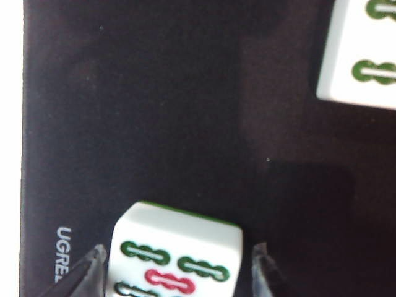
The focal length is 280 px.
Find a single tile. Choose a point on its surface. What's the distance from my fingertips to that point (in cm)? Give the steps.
Where the fingertips would meet: at (175, 261), depth ≈ 9.5 cm
Single tile: at (176, 256), depth ≈ 9.2 cm
Ahead = object depth - fingertip depth = 9.2 - 9.5 = -0.3 cm
Right of the fingertips ≈ 0.1 cm
Down from the fingertips ≈ -0.3 cm
Straight-line distance = √(ahead² + right² + down²) = √((-0.3)² + 0.1² + (-0.3)²) = 0.4 cm
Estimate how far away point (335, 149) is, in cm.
10.0
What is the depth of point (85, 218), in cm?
12.1
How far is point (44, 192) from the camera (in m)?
0.122
